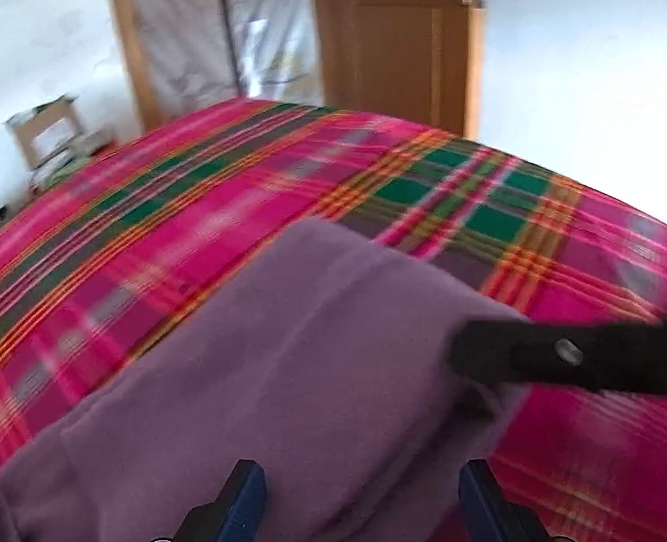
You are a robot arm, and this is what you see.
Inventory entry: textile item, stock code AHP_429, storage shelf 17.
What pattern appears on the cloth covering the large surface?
A plaid pattern
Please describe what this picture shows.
A purple fabric item lies on a surface covered with a multicoloured cloth, with parts of a gripper in the foreground and a brown wooden panel and pale walls behind.
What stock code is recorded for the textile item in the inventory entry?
The recorded stock code is AHP_429.
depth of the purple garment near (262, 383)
14.9 cm.
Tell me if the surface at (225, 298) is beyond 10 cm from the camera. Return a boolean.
True
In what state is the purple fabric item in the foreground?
Folded
